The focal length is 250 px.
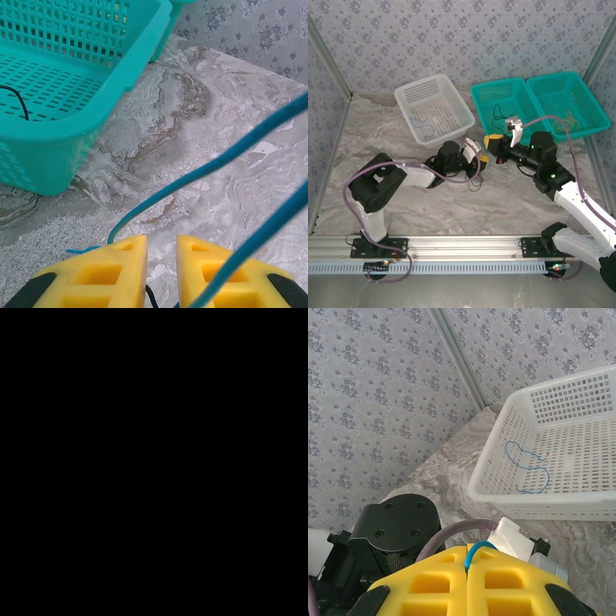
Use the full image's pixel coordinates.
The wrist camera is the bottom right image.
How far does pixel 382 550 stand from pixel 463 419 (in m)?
0.778

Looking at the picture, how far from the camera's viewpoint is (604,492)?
11.57 inches

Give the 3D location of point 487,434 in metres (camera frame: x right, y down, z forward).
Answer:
(0.076, -0.080, 0.735)

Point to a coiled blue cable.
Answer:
(548,477)

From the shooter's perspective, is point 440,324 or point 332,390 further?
point 440,324

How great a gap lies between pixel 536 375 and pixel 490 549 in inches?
26.65

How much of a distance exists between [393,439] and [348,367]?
0.230 metres

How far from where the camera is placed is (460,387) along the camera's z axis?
880 mm

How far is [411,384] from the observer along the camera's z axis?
2.537 ft

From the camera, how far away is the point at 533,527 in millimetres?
428

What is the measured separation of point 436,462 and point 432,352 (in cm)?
35.1

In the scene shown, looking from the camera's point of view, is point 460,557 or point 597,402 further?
point 597,402

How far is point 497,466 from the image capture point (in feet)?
1.587

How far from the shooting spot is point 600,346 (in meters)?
0.508

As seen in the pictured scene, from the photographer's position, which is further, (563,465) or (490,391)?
(490,391)

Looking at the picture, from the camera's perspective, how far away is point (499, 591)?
0.061 meters

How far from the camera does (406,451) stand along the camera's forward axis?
0.811 metres

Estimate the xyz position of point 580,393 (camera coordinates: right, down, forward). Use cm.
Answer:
(26.1, -15.1, 54.4)
